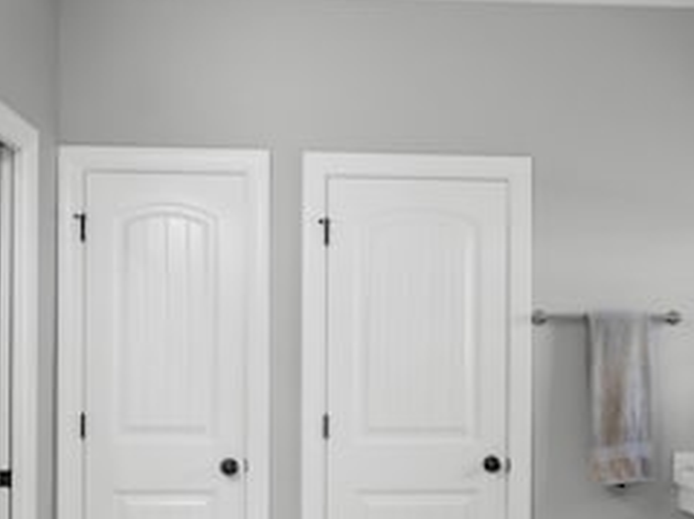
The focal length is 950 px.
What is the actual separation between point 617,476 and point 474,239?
1.03m

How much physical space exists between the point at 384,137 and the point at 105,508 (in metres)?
1.71

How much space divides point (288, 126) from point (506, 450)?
1.46 metres

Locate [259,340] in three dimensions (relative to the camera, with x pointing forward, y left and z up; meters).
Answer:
(3.50, 0.31, -0.31)

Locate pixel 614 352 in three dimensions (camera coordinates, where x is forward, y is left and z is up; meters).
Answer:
(3.42, -0.99, -0.35)

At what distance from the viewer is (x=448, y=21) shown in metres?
3.65

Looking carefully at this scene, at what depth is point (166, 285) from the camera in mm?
3549

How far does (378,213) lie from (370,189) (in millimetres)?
92

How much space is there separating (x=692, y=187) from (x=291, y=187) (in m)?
1.54

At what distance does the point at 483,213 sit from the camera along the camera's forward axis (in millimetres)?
3558

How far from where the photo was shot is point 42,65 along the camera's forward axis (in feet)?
11.2

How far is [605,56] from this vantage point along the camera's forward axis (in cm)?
366

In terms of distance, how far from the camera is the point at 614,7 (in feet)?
12.1

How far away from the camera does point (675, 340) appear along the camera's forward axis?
3549mm

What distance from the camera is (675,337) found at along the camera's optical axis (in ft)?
11.6

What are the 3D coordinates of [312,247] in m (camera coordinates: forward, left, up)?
(3.53, 0.12, 0.03)

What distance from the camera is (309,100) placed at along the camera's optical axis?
11.9ft

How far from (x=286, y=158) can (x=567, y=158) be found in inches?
41.8
